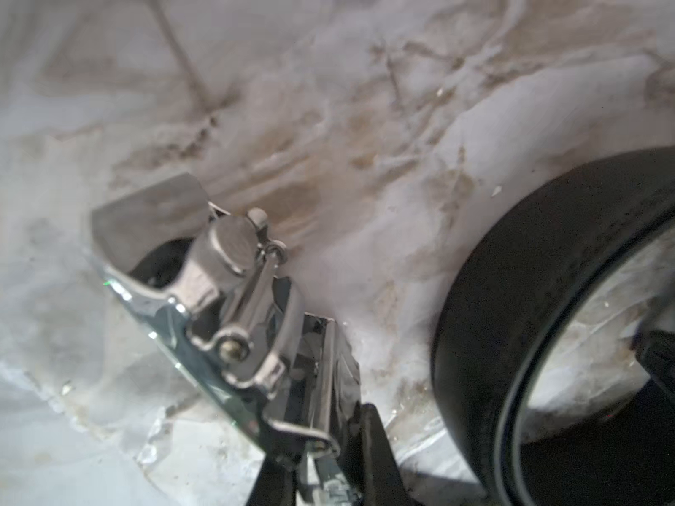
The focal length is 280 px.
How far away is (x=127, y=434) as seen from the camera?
0.297 ft

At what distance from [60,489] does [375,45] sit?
17.0cm

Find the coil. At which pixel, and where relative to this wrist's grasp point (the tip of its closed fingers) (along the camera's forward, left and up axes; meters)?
(527, 271), offset (-0.007, -0.062, 0.049)

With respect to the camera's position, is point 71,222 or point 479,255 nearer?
point 71,222

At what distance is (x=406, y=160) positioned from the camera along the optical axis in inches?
3.53

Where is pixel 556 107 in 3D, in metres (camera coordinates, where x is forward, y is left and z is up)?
(0.097, -0.068, 0.043)

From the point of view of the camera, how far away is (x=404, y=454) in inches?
4.91

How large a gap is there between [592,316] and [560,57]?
96 mm

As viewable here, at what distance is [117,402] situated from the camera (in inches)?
3.42

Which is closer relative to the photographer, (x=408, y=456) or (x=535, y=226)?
(x=535, y=226)

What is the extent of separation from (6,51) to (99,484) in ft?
0.415

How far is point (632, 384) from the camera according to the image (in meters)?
0.148

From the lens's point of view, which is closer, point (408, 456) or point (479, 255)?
point (479, 255)

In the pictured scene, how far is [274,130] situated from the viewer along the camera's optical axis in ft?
0.256

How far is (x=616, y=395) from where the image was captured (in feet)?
0.483

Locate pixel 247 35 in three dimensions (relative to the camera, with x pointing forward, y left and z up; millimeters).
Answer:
(71, 23, 50)

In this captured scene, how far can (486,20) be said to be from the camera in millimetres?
85

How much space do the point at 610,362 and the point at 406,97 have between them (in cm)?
14.7
